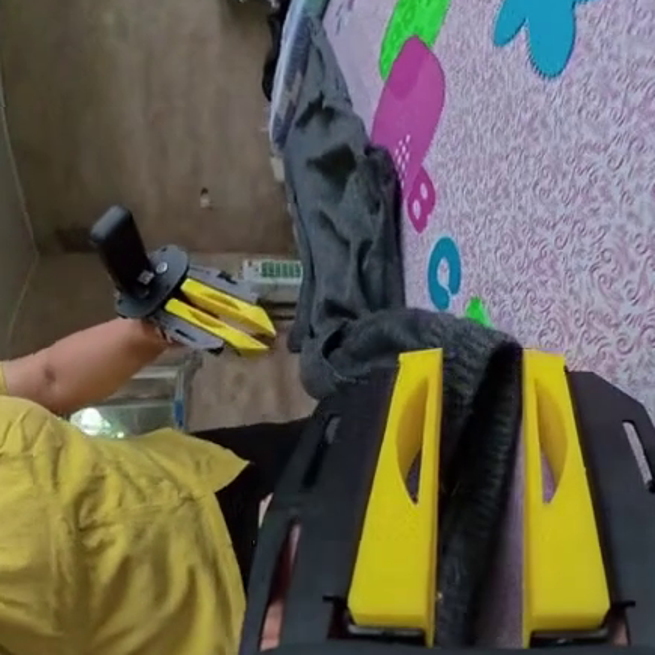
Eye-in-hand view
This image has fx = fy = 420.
What distance separates the spot at pixel (x=262, y=458) from the camera?
Options: 0.8 m | 0.4 m
Answer: 0.8 m
What depth would a depth sensor at the camera report for the spot at pixel (x=225, y=250)?
Options: 8.4 m | 2.4 m | 1.3 m | 4.5 m
Answer: 4.5 m
distance from the spot at pixel (x=246, y=244) to the spot at pixel (x=274, y=238)?
Options: 0.3 m | 0.6 m
Answer: 0.3 m
